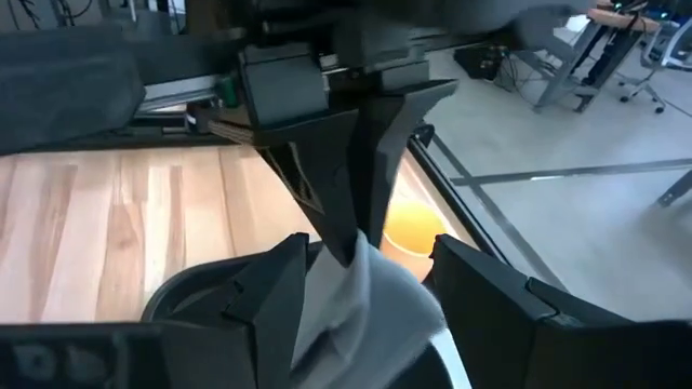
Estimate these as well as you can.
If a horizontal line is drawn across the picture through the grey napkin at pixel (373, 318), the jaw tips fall above it.
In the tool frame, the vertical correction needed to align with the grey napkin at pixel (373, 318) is 2.9 cm down.
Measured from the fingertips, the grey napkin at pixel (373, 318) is 2.9 cm away.
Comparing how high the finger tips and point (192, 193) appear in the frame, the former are lower.
